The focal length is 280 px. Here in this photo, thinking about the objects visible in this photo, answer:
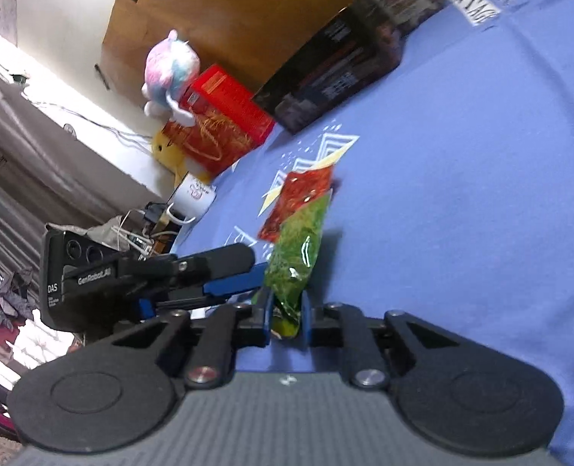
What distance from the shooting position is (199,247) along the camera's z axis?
46.4 cm

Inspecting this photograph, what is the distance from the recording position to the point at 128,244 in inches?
34.83

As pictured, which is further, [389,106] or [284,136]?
[284,136]

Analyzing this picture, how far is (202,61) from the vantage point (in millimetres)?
553

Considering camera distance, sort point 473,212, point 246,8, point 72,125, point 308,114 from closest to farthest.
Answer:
point 473,212 < point 308,114 < point 246,8 < point 72,125

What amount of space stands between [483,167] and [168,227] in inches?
36.60

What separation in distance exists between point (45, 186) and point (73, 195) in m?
0.796

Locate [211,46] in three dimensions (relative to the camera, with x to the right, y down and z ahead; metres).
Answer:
(-0.169, -0.416, 0.513)

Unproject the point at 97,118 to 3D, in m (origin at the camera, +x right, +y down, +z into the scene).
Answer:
(-0.670, -0.400, 0.767)

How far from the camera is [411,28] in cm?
28.5

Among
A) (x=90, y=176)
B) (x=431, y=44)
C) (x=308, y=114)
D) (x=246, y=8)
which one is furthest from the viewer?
(x=90, y=176)

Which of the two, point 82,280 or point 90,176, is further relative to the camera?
point 90,176

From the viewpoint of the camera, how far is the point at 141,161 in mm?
857

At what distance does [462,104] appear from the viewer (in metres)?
0.133

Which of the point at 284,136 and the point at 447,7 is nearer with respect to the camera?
the point at 447,7

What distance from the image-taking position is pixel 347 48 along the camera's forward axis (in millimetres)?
252

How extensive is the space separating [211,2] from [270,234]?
0.512m

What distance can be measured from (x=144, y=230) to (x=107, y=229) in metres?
0.147

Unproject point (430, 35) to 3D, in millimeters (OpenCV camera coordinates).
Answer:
(158, -214, 220)

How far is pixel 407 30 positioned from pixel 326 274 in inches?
14.14

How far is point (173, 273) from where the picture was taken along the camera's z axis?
148 mm

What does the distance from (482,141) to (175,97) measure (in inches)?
22.14

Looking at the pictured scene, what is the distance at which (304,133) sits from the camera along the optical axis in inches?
13.90
